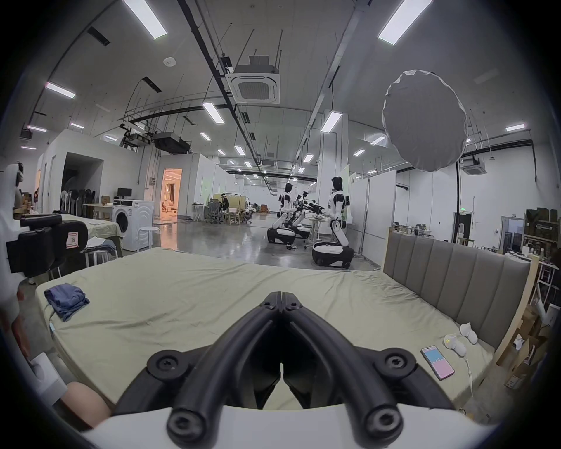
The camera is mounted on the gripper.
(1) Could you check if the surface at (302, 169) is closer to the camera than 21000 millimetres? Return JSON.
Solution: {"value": true}
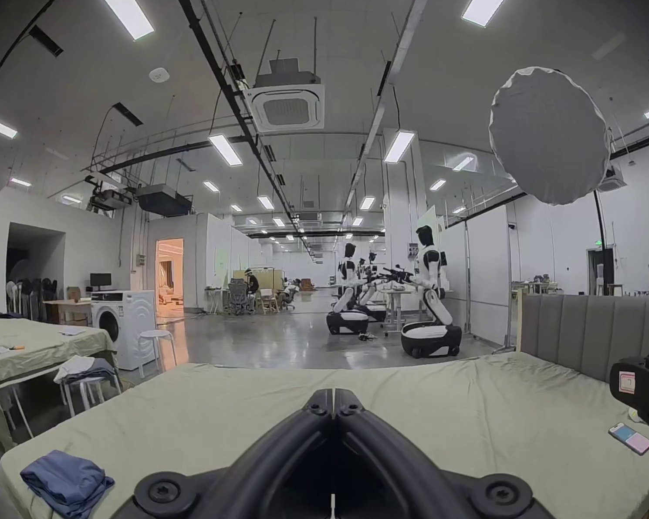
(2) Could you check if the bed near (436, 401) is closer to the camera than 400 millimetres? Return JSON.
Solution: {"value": false}
